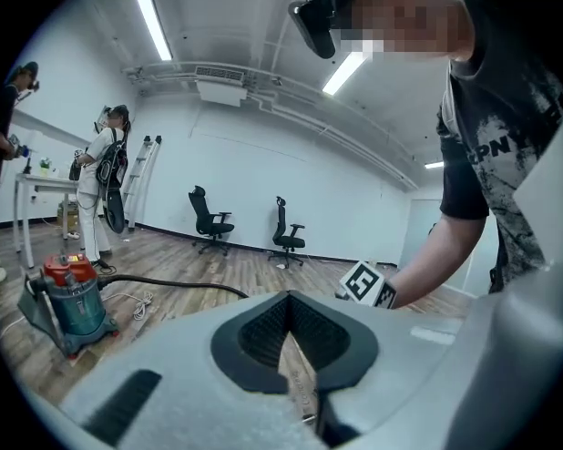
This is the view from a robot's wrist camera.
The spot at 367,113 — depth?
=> around 2487 mm
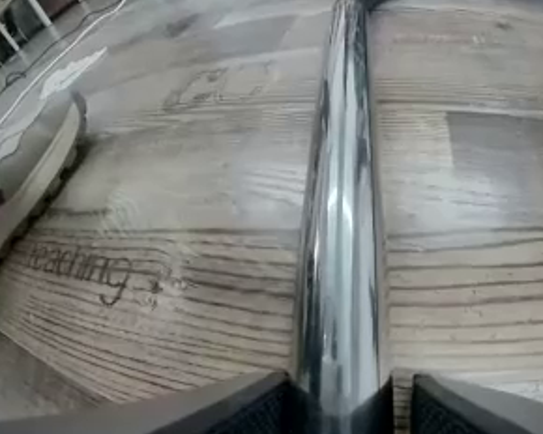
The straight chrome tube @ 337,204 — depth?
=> around 115 mm
